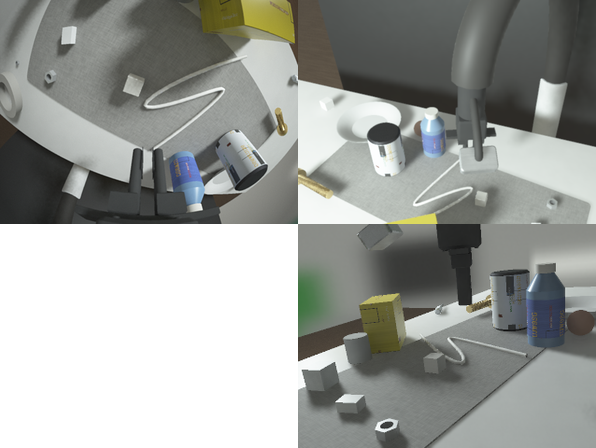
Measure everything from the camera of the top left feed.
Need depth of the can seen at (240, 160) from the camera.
15.9 cm

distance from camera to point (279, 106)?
19.8 cm

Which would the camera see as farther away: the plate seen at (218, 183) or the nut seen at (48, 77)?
The plate

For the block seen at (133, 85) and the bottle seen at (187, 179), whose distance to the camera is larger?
The bottle

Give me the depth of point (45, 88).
17.2 cm

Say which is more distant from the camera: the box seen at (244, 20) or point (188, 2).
Point (188, 2)

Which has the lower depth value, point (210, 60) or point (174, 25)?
Point (174, 25)

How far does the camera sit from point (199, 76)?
17.1 cm

